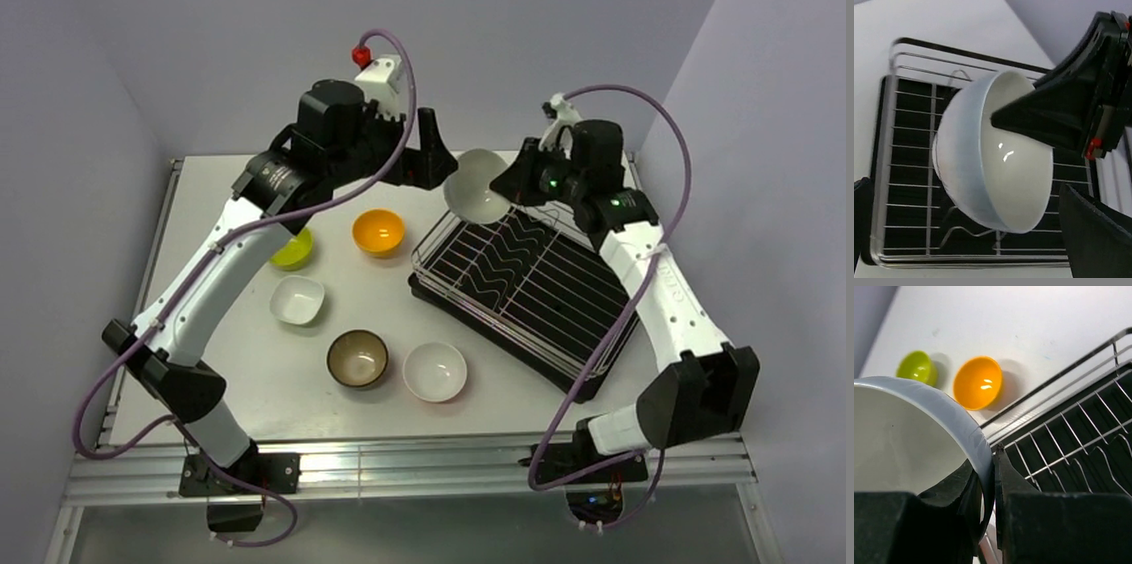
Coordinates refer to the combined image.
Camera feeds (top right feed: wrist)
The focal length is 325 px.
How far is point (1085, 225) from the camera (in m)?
0.111
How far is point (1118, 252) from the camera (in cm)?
8.5
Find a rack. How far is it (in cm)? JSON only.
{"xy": [912, 258], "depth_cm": 44.0}
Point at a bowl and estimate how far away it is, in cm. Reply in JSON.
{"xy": [995, 157], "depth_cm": 29.0}
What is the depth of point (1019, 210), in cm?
26.2
